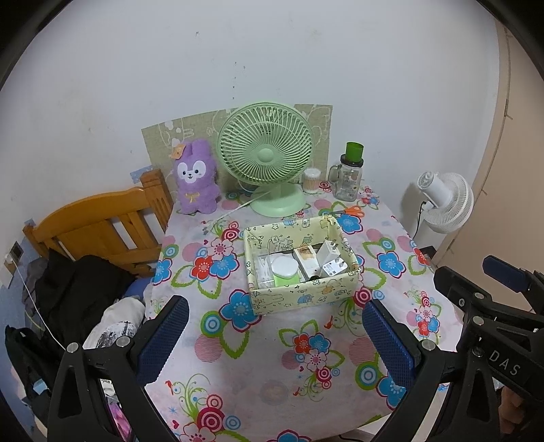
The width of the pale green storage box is 19.7 centimetres.
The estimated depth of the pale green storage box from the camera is 44.6 centimetres.
